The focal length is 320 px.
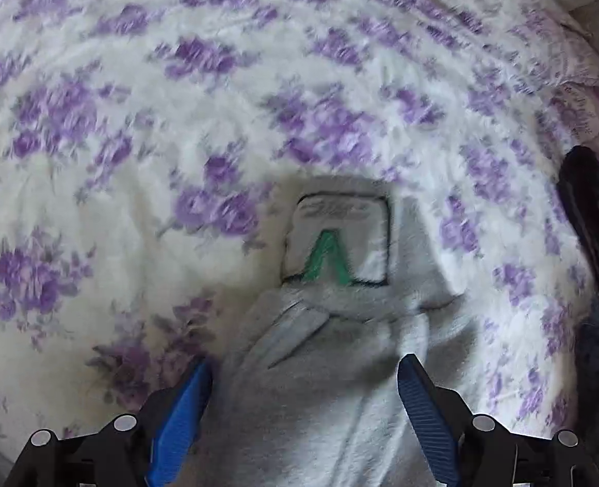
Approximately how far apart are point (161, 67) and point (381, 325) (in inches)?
7.04

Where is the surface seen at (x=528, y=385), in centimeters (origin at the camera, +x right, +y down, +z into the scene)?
(18.3, 10.7, 18.6)

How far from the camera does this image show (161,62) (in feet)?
0.506

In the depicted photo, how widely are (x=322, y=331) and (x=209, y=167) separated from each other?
0.092 metres

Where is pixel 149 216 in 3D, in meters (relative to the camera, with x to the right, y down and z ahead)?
(-0.066, -0.013, 0.129)

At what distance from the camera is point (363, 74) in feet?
0.680

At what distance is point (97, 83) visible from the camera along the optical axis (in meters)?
0.137

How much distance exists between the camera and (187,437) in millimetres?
79

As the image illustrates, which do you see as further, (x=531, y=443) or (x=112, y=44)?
(x=112, y=44)

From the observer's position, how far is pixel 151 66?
15.1 centimetres

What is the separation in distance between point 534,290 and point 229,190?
25.4 cm

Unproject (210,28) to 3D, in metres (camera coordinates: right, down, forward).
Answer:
(-0.060, -0.148, 0.174)

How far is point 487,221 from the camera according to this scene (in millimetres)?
212

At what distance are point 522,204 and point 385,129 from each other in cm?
16.5

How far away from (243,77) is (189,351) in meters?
0.152

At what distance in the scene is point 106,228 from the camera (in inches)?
4.77

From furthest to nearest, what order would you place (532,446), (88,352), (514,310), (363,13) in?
(363,13)
(514,310)
(88,352)
(532,446)

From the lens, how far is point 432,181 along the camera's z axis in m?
0.197

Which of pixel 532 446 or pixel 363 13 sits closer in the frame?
pixel 532 446

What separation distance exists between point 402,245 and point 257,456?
0.100 m

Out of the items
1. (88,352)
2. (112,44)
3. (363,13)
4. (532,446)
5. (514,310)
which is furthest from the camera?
(363,13)

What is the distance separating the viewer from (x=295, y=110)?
0.173 meters

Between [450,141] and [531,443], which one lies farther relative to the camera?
[450,141]
